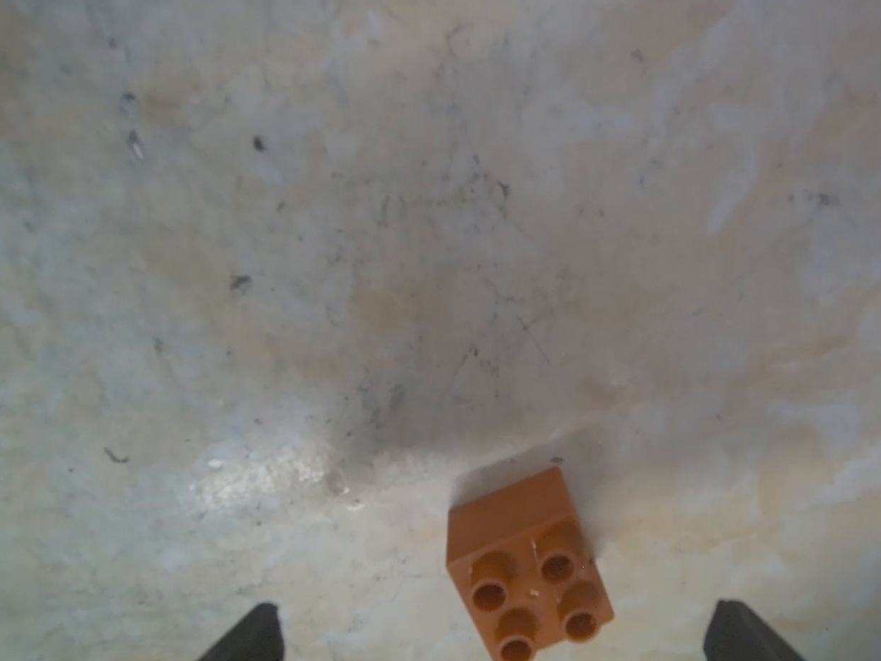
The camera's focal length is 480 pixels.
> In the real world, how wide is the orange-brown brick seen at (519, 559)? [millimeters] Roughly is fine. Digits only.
30
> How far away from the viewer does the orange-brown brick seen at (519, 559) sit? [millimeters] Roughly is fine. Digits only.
110
